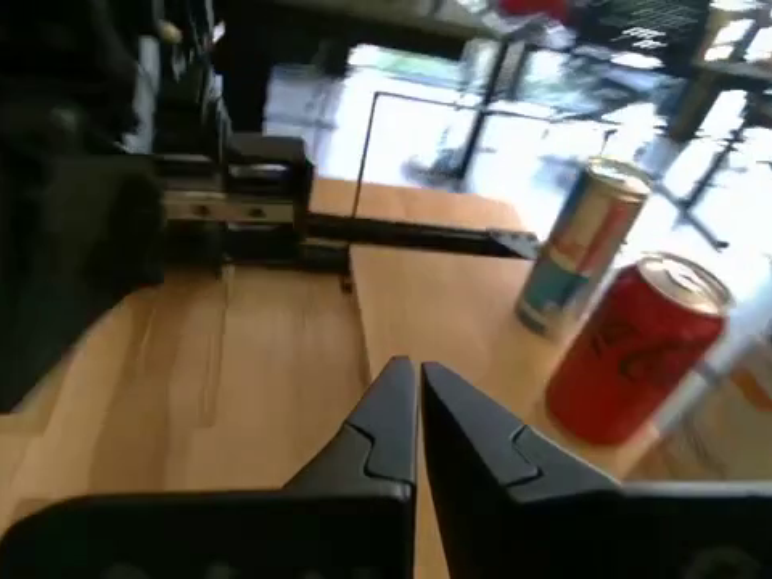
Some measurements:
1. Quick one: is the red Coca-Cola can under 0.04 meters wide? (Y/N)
N.
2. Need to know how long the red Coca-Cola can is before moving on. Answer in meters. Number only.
0.129
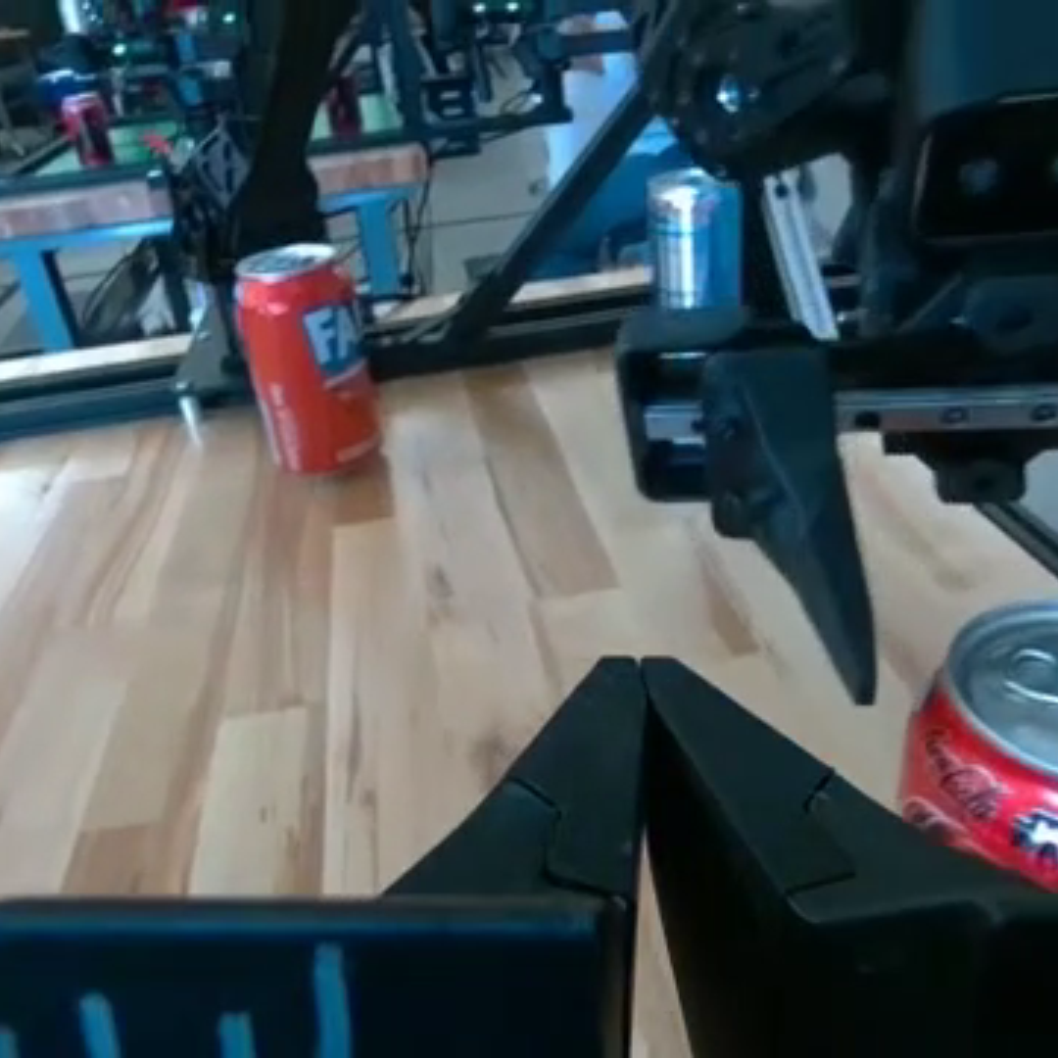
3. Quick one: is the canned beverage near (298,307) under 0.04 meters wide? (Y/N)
N.
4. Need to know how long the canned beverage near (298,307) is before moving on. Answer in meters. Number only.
0.127
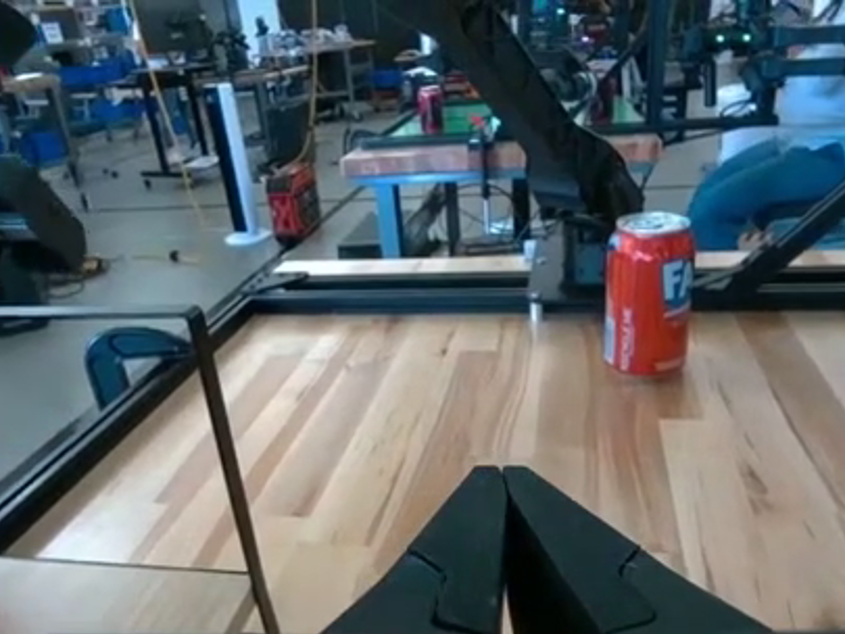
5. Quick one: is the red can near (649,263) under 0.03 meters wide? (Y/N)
N.
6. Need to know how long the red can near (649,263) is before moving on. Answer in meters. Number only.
0.125
